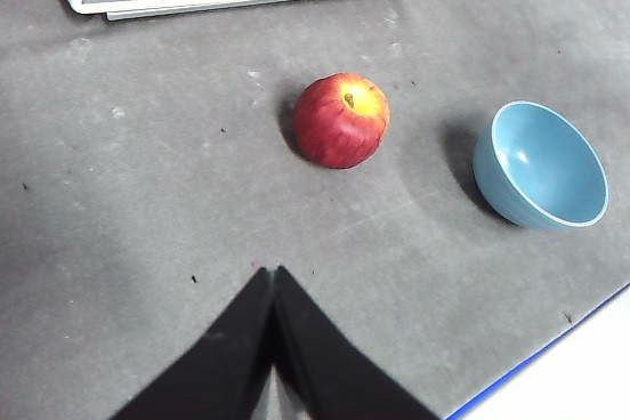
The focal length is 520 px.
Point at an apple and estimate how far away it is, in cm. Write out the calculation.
Location: (341, 110)
Edges: (318, 162), (361, 76)
Apparent size = sqrt((361 - 318)^2 + (162 - 76)^2) = 96 px
Real size ≈ 7.6 cm
Depth = focal length * real size / apparent size = 520 * 7.6 / 96 = 41.2 cm
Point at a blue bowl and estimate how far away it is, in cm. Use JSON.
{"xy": [536, 169], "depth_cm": 50.0}
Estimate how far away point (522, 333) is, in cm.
41.9
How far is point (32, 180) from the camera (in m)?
0.342
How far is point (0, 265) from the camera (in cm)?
31.0
